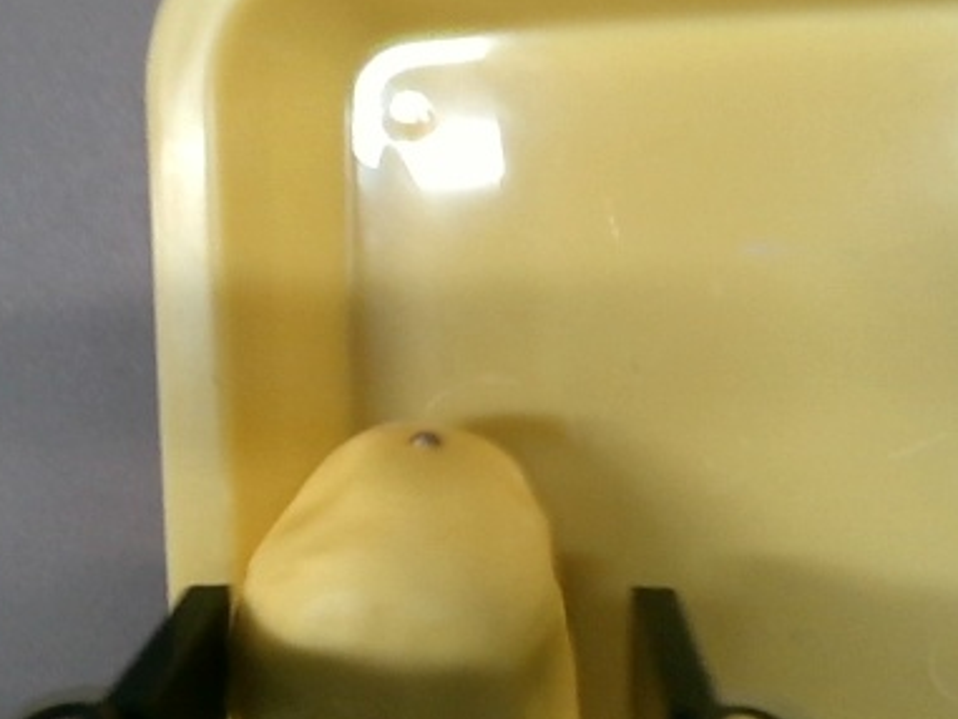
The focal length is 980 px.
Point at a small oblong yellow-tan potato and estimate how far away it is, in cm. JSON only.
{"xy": [411, 659], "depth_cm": 13.6}
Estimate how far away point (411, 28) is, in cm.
18.4
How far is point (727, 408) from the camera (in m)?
0.17
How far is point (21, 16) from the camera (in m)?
0.22
